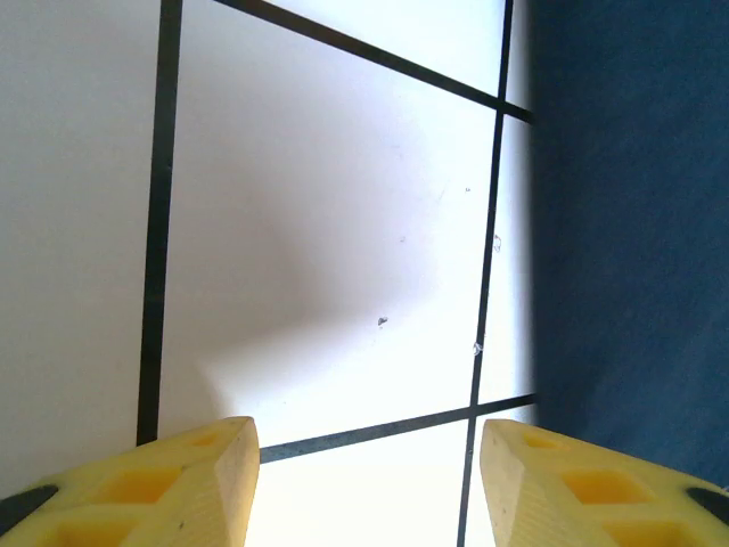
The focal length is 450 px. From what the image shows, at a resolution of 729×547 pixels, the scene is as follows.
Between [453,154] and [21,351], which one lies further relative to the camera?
[453,154]

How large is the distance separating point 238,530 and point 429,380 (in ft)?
0.23

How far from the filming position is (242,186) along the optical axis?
9.8 cm

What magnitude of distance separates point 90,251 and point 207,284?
0.89 inches

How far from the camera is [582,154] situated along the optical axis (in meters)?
0.15

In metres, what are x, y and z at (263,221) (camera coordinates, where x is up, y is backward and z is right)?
(0.012, -0.102, -0.022)

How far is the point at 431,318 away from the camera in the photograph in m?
0.13

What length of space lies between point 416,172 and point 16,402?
103 millimetres

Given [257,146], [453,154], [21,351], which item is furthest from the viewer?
[453,154]

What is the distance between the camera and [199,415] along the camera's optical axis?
0.317 feet

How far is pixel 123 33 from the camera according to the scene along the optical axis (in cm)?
8.3

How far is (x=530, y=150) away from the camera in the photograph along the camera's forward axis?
15.5 centimetres

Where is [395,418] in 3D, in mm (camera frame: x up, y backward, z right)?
(-41, -130, 10)

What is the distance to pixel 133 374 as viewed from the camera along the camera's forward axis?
0.290 feet

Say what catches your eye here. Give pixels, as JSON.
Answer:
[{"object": "navy t-shirt", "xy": [638, 205]}]

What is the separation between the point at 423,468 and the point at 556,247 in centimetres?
8.8

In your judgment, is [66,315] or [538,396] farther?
[538,396]

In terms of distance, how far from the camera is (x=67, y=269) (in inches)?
3.17
